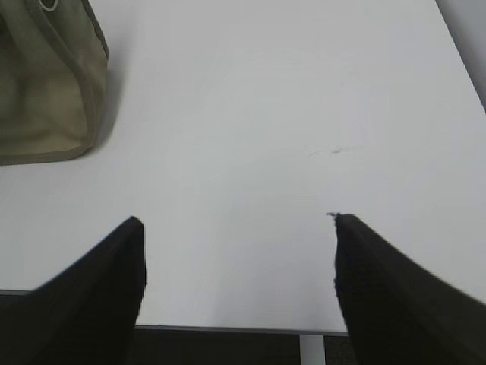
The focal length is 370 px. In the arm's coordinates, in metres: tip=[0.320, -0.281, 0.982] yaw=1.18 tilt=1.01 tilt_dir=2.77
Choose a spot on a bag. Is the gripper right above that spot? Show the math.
Bag: at (45, 91)
Going straight down, the gripper lands at: (244, 346)
Error right in the picture ≈ -0.181 m
Error up in the picture ≈ 0.211 m
Picture right, in the arm's axes = (cos(yaw), sin(yaw)) = (cos(1.18), sin(1.18)) = (0.381, 0.925)
Picture up, in the arm's axes = (-sin(yaw), cos(yaw)) = (-0.925, 0.381)
Move = error right × picture right + error up × picture up = -0.181 × (0.381, 0.925) + 0.211 × (-0.925, 0.381) = (-0.264, -0.087) m
New position = tip + move = (0.320, -0.281) + (-0.264, -0.087) = (0.056, -0.368) m
Distance to move = √((-0.264)² + (-0.087)²) = 0.278 m
Lined up (within 0.02 m)? 0.278 ≥ 0.02, so no
